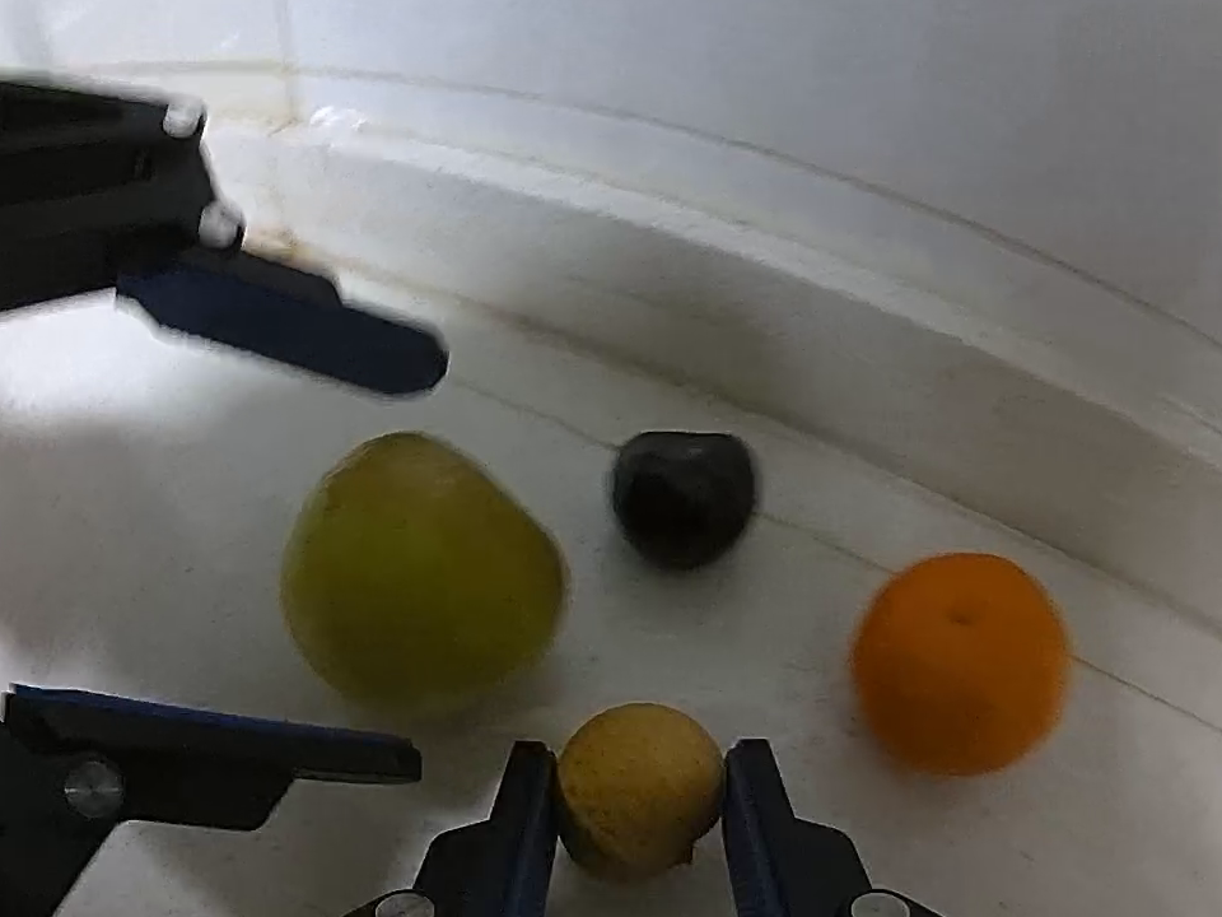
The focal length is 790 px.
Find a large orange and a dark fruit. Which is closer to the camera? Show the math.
Large orange: pixel (962, 651), depth ≈ 11.6 cm
Dark fruit: pixel (680, 489), depth ≈ 14.6 cm
Depths: 11.6 < 14.6
Closer: large orange
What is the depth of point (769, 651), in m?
0.151
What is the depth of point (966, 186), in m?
0.136
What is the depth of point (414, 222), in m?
0.199
